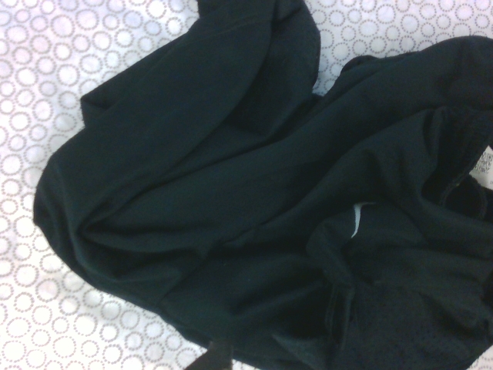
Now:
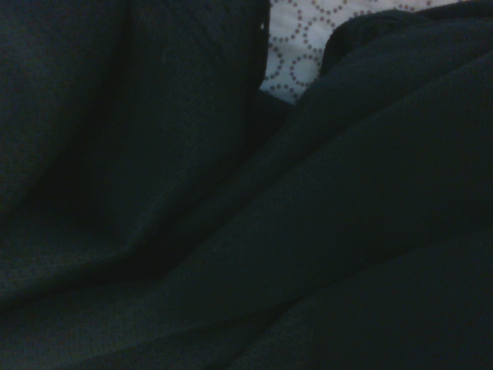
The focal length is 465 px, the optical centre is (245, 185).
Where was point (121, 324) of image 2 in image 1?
[279, 149]
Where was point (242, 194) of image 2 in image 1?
[317, 112]
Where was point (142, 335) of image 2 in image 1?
[287, 153]
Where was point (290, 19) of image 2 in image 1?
[325, 66]
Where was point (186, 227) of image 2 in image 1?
[297, 124]
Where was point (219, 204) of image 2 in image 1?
[309, 116]
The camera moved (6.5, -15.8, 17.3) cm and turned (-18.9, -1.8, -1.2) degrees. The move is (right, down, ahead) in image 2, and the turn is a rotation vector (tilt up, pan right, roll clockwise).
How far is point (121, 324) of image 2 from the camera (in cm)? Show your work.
Match in image 1: (279, 149)
Lens distortion: small
Corrected for the turn = (279, 149) rotated by (18.9, 1.8, 1.2) degrees = (300, -15)
Disparity in y = -15 − 324 = -339 px
Pixels from centre = -15 − 185 = -200 px
Depth = (focal length × move down − pixels from centre × move ahead) ÷ disparity = (465 × (-15.8) − (-200) × 17.3) ÷ (-339) = (-7347 − (-3460)) ÷ (-339) = -3887 ÷ (-339) = 11.5 cm
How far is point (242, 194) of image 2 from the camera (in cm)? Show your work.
Match in image 1: (317, 112)
Lens distortion: small
Corrected for the turn = (317, 112) rotated by (18.9, 1.8, 1.2) degrees = (345, -59)
Disparity in y = -59 − 194 = -253 px
Pixels from centre = -59 − 185 = -244 px
Depth = (focal length × move down − pixels from centre × move ahead) ÷ disparity = (465 × (-15.8) − (-244) × 17.3) ÷ (-253) = (-7347 − (-4221.2)) ÷ (-253) = -3125.8 ÷ (-253) = 12.4 cm
